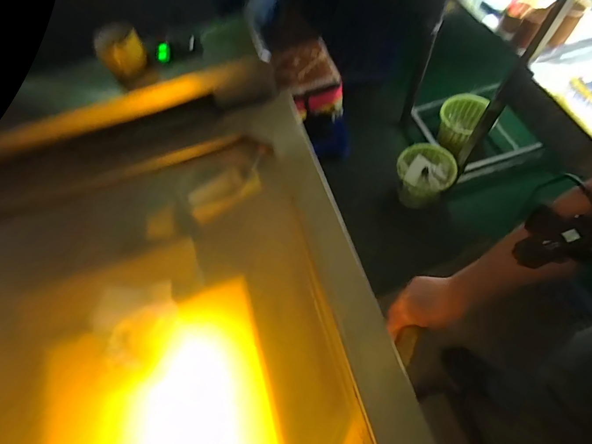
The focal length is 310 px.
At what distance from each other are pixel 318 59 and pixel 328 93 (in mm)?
136

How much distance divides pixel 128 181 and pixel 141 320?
0.314 m

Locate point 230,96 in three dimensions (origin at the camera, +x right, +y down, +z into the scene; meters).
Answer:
(-0.144, -0.275, 0.679)

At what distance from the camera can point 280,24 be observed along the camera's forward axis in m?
1.854

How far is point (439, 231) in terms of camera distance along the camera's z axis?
5.675 ft

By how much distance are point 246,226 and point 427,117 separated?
1258 millimetres

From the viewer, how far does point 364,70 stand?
168.2 cm

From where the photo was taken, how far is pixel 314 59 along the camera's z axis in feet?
4.131

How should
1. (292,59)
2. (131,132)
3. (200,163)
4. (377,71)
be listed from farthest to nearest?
(377,71), (292,59), (200,163), (131,132)

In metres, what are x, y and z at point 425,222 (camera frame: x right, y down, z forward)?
(0.730, 0.004, 1.747)

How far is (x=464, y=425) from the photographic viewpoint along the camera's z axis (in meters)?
0.406

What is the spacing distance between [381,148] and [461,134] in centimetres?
42.1

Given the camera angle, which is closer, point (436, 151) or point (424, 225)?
point (436, 151)

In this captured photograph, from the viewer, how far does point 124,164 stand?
2.294 ft

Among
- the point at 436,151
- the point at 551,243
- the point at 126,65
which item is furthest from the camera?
the point at 436,151

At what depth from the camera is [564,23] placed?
2.815 ft

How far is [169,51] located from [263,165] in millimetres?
296

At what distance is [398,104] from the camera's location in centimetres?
177.0

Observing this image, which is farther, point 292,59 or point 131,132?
point 292,59

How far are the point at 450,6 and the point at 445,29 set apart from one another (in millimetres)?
143

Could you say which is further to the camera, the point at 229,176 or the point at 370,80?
the point at 370,80

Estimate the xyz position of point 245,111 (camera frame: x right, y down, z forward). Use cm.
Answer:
(-11.5, -25.3, 70.8)

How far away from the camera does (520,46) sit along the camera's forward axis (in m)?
0.922
